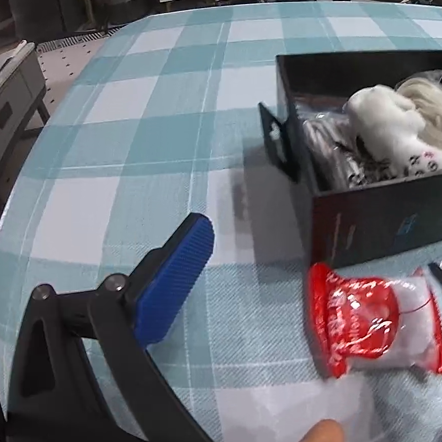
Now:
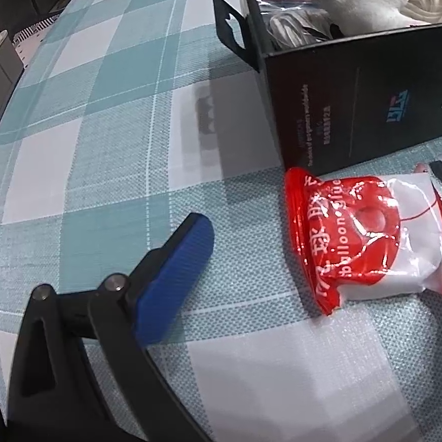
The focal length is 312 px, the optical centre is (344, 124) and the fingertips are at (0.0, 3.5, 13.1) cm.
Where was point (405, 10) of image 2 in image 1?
[422, 134]
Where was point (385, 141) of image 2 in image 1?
[394, 246]
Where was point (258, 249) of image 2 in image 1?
[282, 323]
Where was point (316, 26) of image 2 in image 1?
[345, 137]
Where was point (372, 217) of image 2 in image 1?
[379, 310]
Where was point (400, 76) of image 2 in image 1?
[412, 202]
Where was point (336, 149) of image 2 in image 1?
[354, 251]
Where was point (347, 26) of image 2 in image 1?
[372, 145]
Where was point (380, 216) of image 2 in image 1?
[385, 309]
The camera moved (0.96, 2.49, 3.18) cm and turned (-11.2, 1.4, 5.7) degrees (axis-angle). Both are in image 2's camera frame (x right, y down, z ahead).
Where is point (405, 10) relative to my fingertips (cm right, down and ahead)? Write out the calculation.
Same point in image 1: (422, 134)
Lens distortion: too large to triangulate
Estimated depth ≈ 16.5 cm
Right of the camera ≈ 3.4 cm
Down from the camera ≈ -6.4 cm
Offset = (right, down, depth) - fingertips = (3.4, -6.4, 16.5) - (0.0, 3.5, 13.1) = (3.4, -9.9, 3.4) cm
Between the fingers? no
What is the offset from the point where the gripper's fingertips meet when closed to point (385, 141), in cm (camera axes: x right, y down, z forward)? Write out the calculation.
Same point in image 1: (394, 246)
Lens distortion: too large to triangulate
Estimated depth ≈ 14.5 cm
Right of the camera = (x - centre x) × depth / focal length = (385 - 344) × 14.5 / 312 = 1.9 cm
Down from the camera = (y - centre y) × depth / focal length = (141 - 124) × 14.5 / 312 = 0.8 cm
Offset = (right, down, depth) - fingertips = (1.9, 0.8, 14.5) - (0.0, 3.5, 13.1) = (1.9, -2.7, 1.4) cm
Between the fingers? no
